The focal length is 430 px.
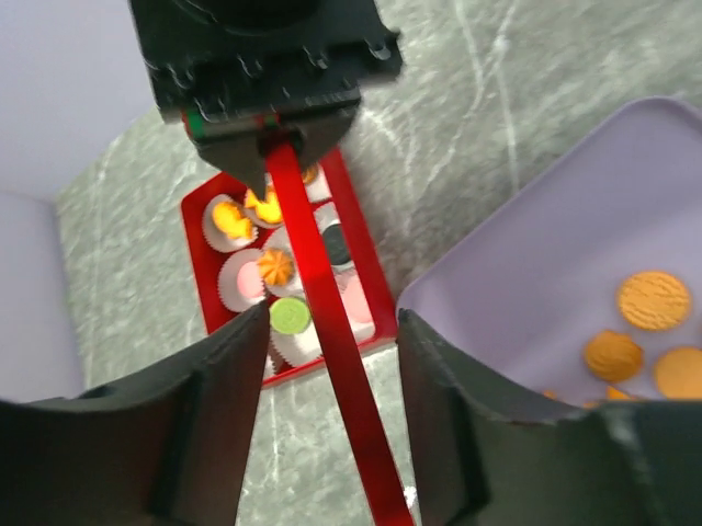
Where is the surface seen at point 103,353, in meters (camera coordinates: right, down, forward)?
(-0.378, 0.135, 0.654)

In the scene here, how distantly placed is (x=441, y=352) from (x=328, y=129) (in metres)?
0.093

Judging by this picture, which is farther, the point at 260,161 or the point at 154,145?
the point at 154,145

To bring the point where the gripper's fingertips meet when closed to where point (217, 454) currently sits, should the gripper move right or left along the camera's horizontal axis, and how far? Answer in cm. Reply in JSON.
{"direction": "left", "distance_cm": 2.4}

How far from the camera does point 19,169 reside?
703 millimetres

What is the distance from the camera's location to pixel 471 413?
6.5 cm

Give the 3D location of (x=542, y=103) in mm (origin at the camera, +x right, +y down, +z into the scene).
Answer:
(184, -155, 406)

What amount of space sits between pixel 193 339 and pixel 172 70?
1.640 ft

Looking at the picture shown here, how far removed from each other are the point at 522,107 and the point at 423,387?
0.390 m

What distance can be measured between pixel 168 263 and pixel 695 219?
1.977ft

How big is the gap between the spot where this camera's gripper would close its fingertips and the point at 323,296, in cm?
0.9

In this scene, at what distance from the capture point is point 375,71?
0.140 m

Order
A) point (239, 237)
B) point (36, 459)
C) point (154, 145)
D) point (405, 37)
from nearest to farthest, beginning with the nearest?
point (36, 459) → point (405, 37) → point (239, 237) → point (154, 145)

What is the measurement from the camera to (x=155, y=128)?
0.667 m

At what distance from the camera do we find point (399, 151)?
0.468 meters

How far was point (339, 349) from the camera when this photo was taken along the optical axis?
5.83 inches

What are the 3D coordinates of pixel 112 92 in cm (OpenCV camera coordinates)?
(-35.5, -26.0, 63.7)

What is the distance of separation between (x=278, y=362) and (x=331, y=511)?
0.545 ft

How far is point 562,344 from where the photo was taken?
369mm

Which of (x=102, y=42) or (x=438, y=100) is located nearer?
(x=438, y=100)

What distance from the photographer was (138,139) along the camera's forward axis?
68.2 centimetres

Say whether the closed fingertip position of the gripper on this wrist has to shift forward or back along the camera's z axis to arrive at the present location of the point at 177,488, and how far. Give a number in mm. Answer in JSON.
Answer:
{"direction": "back", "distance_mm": 75}

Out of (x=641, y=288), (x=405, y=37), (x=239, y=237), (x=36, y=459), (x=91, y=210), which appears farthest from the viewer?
(x=91, y=210)

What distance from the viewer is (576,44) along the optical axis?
39.9 centimetres

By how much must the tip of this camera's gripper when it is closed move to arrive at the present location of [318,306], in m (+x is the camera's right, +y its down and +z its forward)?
(-0.005, -0.003, 0.003)

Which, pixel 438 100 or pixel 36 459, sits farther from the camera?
pixel 438 100

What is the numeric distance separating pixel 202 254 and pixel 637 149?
0.464 m
